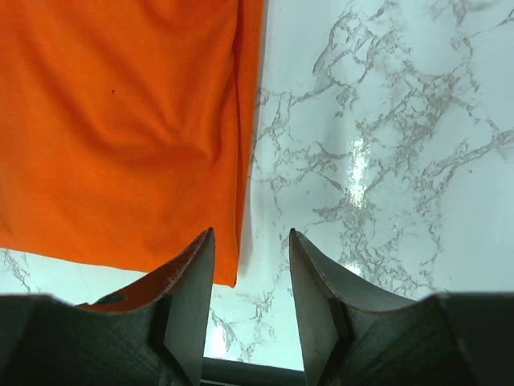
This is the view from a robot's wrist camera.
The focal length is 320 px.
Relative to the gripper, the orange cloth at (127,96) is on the left.
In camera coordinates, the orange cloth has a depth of 17.1cm.
